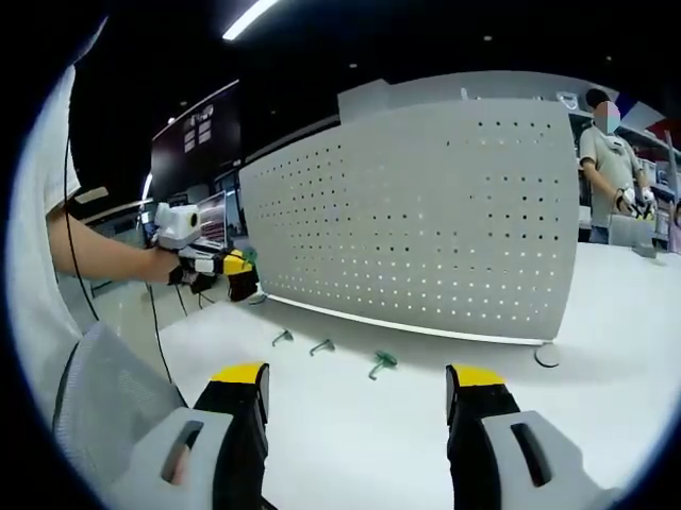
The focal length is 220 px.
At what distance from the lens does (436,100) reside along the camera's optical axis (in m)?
2.121

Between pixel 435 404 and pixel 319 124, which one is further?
pixel 319 124

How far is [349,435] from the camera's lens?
0.654ft

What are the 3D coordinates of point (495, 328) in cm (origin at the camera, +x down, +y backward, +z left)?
(10.9, -29.9, -23.0)

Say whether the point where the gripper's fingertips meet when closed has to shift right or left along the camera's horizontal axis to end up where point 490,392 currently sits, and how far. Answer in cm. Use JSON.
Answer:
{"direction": "right", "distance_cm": 3.7}

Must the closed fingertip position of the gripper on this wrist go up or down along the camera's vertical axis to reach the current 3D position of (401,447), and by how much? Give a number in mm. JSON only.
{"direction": "down", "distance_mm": 142}

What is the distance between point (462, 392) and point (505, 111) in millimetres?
326

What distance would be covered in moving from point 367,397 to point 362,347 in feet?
0.366

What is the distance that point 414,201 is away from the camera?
12.42 inches

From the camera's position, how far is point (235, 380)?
8.4 centimetres

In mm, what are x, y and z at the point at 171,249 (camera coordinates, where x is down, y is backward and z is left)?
(-20, -283, 298)

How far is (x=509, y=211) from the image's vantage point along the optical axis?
244mm

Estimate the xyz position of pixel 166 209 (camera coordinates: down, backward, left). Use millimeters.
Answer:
(-84, -264, 301)

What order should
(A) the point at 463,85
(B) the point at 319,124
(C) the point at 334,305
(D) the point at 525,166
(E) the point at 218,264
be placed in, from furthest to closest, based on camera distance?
(B) the point at 319,124, (A) the point at 463,85, (C) the point at 334,305, (E) the point at 218,264, (D) the point at 525,166

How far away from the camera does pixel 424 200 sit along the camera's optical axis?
30.7 cm

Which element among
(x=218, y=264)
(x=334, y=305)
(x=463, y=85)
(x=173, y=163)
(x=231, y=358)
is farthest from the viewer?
(x=463, y=85)

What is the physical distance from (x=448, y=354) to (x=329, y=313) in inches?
10.68

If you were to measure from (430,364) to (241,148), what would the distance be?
78.0 cm

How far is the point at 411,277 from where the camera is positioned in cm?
35.7

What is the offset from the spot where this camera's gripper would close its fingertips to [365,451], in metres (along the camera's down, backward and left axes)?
(0.147, -0.048, -0.002)

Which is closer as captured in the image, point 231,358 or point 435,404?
point 435,404

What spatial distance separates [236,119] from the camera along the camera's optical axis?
579 mm

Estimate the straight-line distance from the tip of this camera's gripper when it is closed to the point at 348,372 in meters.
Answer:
0.212

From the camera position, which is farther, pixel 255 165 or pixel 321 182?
pixel 255 165

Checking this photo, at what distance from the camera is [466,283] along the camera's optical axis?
30.9 centimetres

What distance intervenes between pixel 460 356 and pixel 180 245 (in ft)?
1.554

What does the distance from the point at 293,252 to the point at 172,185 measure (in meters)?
0.736
